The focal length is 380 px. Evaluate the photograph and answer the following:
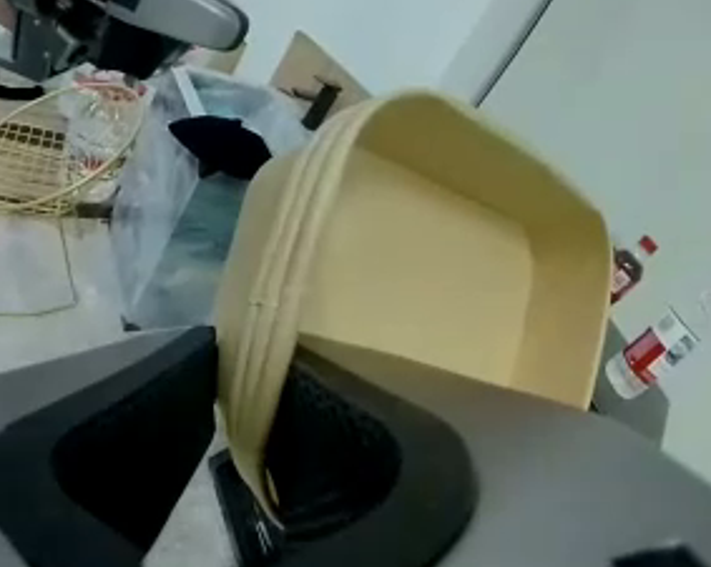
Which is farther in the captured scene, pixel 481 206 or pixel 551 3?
pixel 551 3

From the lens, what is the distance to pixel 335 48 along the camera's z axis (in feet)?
3.725

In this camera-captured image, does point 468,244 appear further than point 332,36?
No

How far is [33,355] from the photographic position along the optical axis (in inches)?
36.13

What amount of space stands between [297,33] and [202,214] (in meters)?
0.887

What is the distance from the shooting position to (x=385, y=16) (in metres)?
0.979

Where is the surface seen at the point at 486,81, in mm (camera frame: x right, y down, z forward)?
(410, -554, 1021)

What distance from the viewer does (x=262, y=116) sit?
46.47 inches

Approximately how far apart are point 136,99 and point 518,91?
1.185 metres

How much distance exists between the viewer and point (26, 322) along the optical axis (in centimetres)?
93.5

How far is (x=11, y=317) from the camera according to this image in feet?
2.975

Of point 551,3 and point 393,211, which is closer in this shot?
point 393,211

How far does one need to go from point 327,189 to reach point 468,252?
10.6cm

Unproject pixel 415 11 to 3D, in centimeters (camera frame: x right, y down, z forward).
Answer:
(21.5, -74.0, 91.3)

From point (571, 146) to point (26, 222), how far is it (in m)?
1.774

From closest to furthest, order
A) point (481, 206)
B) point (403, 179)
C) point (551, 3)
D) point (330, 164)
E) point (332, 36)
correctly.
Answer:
point (330, 164) < point (403, 179) < point (481, 206) < point (551, 3) < point (332, 36)

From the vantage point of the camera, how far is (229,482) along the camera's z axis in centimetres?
104.8

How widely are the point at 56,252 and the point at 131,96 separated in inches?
25.45

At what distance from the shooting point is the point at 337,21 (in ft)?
3.620

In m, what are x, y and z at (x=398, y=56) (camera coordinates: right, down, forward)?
(0.154, -0.632, 0.981)

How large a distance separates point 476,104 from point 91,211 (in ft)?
4.753

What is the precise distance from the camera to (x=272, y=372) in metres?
0.093

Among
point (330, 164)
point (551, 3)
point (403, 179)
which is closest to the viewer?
point (330, 164)
